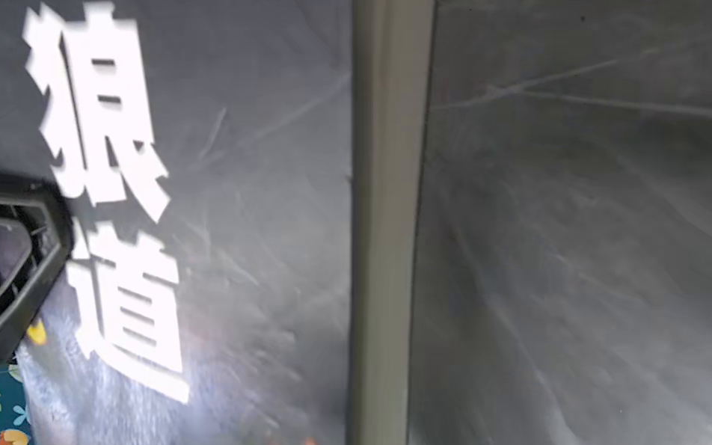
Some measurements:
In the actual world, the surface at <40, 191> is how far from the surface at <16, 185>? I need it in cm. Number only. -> 1.5
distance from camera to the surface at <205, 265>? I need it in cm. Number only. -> 11.1
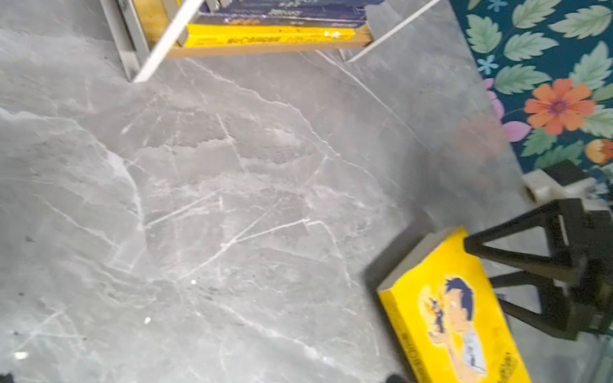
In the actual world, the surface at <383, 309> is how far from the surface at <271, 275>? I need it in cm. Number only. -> 13.8
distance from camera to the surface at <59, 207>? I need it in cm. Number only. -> 18.4
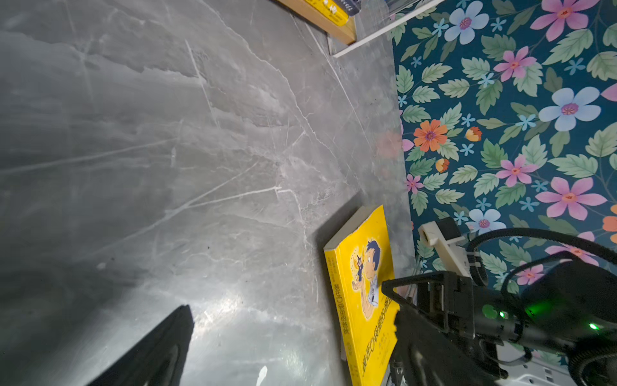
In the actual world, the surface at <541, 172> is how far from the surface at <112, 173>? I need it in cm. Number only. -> 81.4
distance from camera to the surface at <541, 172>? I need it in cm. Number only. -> 52.9
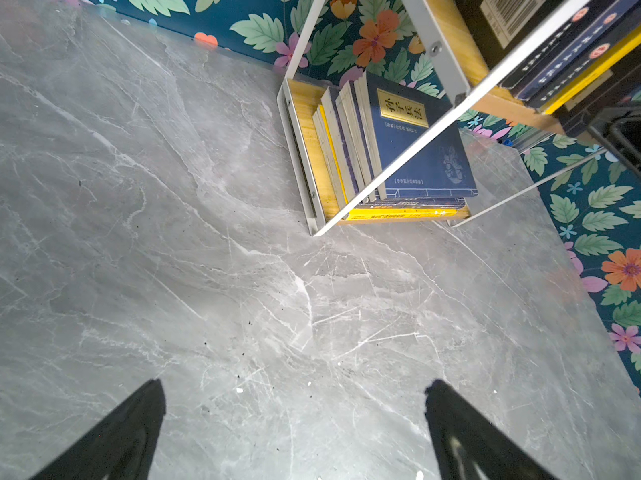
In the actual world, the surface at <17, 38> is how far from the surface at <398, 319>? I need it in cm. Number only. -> 49.9
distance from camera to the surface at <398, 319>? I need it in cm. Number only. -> 35.3
